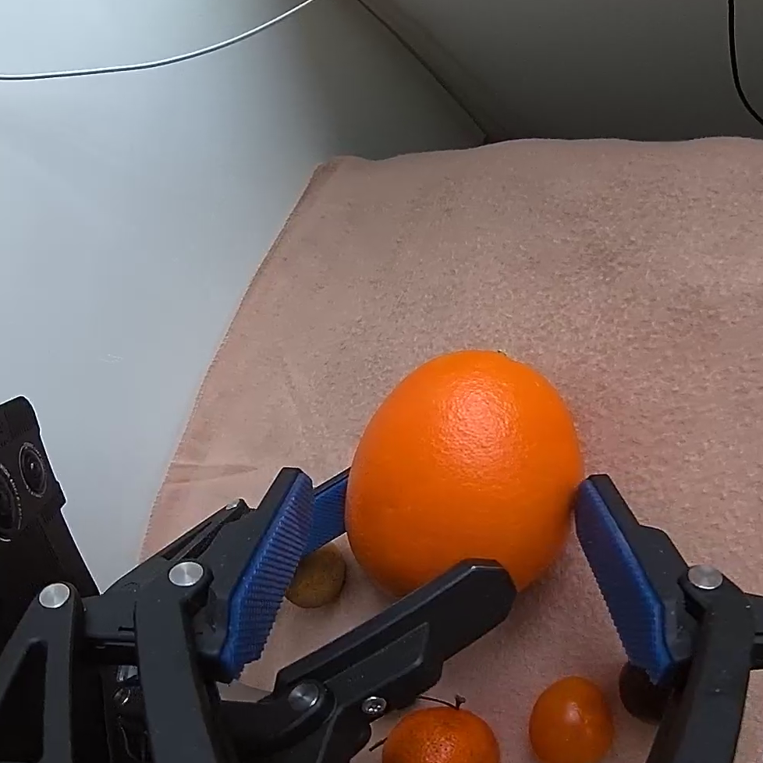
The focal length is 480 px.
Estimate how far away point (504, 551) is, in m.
0.106
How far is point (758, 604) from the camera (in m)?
0.064
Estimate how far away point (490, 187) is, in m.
0.211
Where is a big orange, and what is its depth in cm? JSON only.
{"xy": [466, 463], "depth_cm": 10.7}
